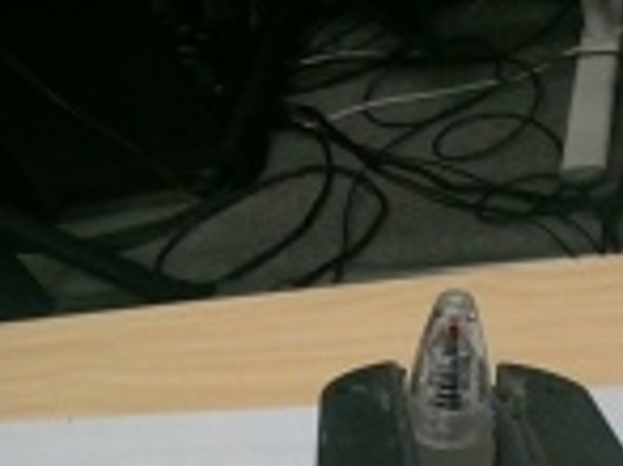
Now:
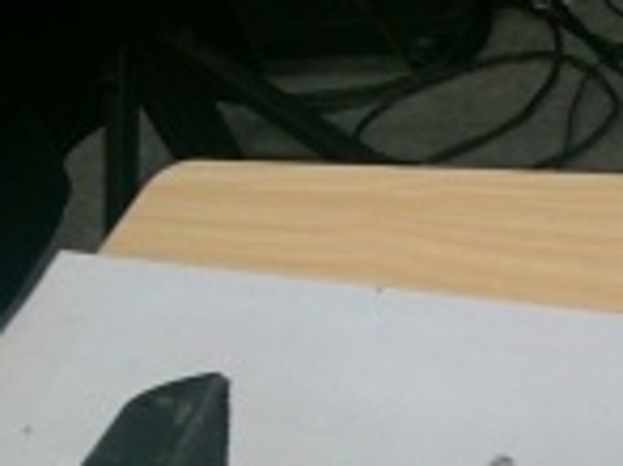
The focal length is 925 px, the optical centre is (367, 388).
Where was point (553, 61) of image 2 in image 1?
[325, 173]
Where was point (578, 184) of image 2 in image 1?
[231, 307]
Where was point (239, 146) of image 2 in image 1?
[48, 292]
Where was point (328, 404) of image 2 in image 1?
out of view
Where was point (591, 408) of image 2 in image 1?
out of view
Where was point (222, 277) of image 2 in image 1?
out of view
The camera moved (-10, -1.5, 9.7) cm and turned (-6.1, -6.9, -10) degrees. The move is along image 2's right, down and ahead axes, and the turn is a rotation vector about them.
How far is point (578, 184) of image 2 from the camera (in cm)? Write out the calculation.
Match in image 1: (231, 307)
Lens distortion: small
Corrected for the turn = (231, 307) rotated by (6.1, 6.9, 10) degrees = (366, 195)
Parallax in x = 366 - 578 = -212 px
Pixels from centre = 366 - 367 = -1 px
Depth = (focal length * move right - pixels from centre * move ahead) / parallax = (925 * (-10) - (-1) * 9.7) / (-212) = (-9250 - (-9.7)) / (-212) = -9240.3 / (-212) = 43.6 cm
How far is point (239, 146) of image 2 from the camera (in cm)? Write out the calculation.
Match in image 1: (48, 292)
Lens distortion: small
Corrected for the turn = (48, 292) rotated by (6.1, 6.9, 10) degrees = (192, 152)
Parallax in x = 192 - 239 = -47 px
Pixels from centre = 192 - 367 = -175 px
Depth = (focal length * move right - pixels from centre * move ahead) / parallax = (925 * (-10) - (-175) * 9.7) / (-47) = (-9250 - (-1697.5)) / (-47) = -7552.5 / (-47) = 160.7 cm
